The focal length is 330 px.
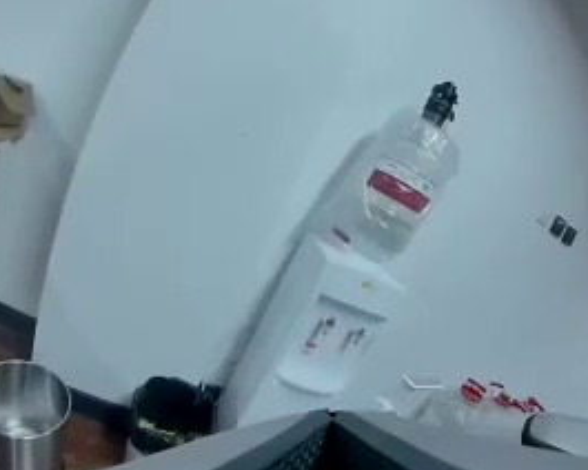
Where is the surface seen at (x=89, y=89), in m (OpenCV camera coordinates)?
(-0.649, -0.451, 0.937)

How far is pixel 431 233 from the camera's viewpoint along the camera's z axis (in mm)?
1241

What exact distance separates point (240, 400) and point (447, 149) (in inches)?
41.09

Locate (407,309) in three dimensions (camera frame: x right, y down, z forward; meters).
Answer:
(0.469, 0.314, 1.320)

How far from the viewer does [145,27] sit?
2.332 ft

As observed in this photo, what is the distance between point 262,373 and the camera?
0.99 meters

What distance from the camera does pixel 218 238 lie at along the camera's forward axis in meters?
0.88

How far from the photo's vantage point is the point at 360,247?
98.2 centimetres

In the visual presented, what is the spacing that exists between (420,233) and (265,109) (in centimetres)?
77.2

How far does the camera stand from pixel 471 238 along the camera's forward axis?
1.28m

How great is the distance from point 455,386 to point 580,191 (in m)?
1.20

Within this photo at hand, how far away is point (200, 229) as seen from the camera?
2.852 ft

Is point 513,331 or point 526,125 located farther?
point 513,331

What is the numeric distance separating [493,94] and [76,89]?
1.49 m

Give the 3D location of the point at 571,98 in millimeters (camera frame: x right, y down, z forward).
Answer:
(1272, -649, 1173)

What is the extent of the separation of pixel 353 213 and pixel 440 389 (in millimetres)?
1123

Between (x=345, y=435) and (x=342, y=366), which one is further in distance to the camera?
(x=342, y=366)

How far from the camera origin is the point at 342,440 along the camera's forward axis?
9.6cm

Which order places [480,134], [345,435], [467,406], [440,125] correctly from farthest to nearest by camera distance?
[467,406] → [480,134] → [440,125] → [345,435]

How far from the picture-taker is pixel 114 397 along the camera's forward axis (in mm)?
972

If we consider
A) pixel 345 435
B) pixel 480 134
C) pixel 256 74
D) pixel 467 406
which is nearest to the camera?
pixel 345 435

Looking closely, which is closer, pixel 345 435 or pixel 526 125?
pixel 345 435

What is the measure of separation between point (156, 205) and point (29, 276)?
69.4cm
